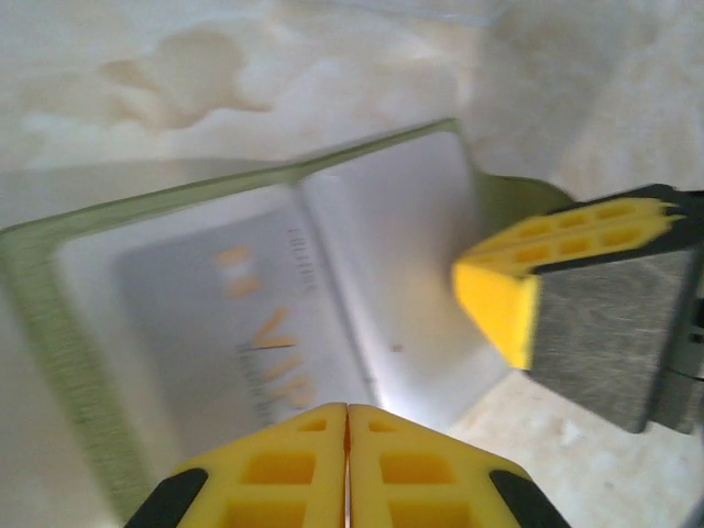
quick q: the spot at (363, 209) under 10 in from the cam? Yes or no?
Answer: yes
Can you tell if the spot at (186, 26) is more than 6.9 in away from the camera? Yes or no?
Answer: no
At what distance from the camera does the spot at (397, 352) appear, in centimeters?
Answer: It's about 14.5 cm away.
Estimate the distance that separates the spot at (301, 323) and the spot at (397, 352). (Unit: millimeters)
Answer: Straight line: 35 mm.
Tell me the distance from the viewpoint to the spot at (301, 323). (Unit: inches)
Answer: Somewhere near 5.3 in.
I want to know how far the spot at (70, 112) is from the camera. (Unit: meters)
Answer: Around 0.106 m.
